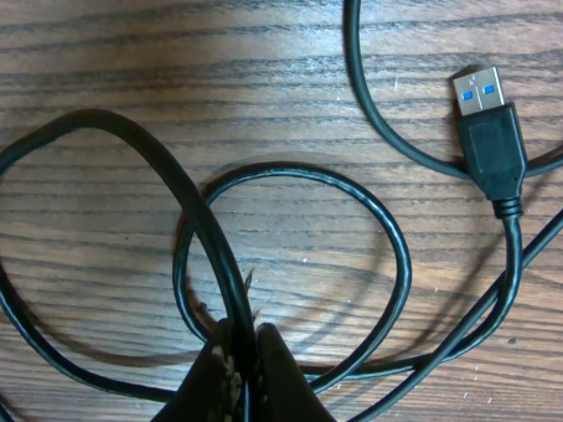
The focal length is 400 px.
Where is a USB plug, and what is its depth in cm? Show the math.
Location: (490, 134)
Endpoints: (476, 72), (508, 216)
Size in pixels = √((508 − 476)² + (216 − 72)²) = 148 px
True size ≈ 4.9 cm
Depth = focal length × true size / size in pixels = 400 × 4.9 / 148 = 13.2 cm
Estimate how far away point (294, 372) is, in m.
0.068
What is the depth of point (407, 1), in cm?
11.9
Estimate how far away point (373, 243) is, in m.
0.148
